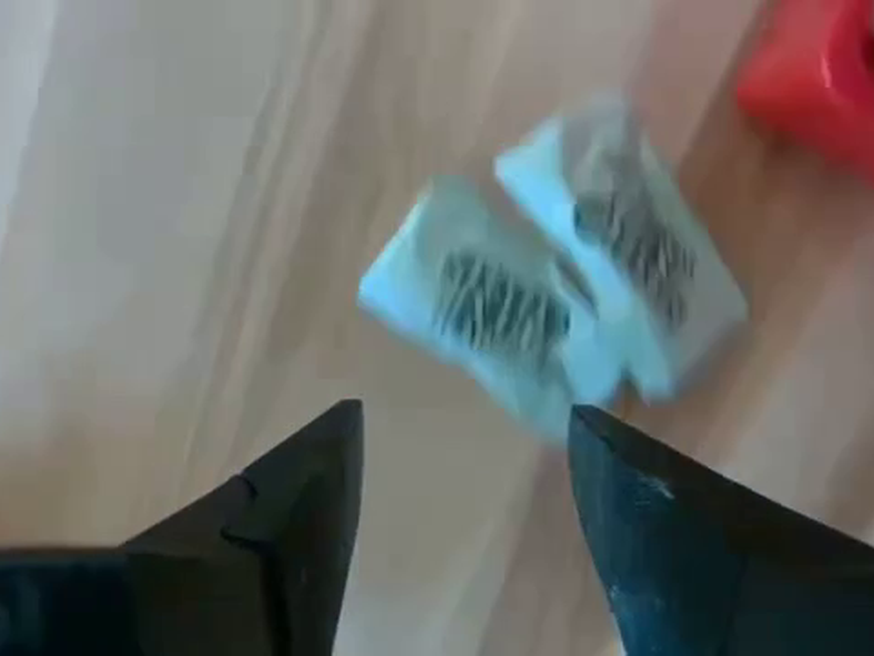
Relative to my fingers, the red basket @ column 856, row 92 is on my right.
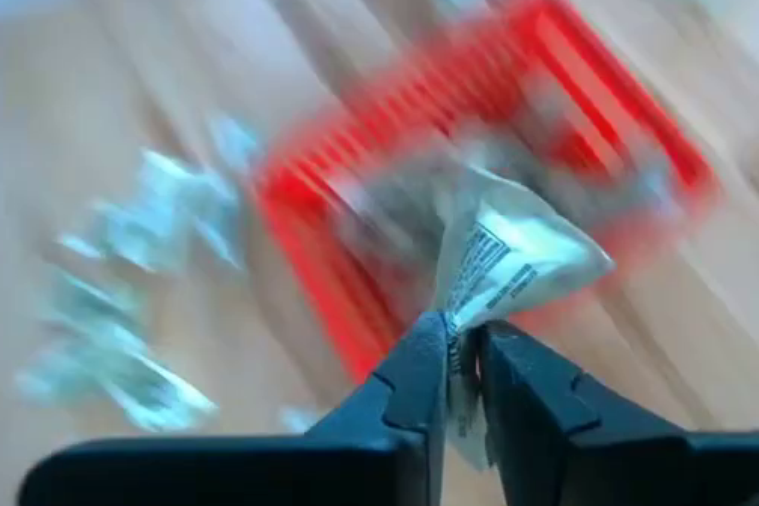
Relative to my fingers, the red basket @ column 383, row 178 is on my left.
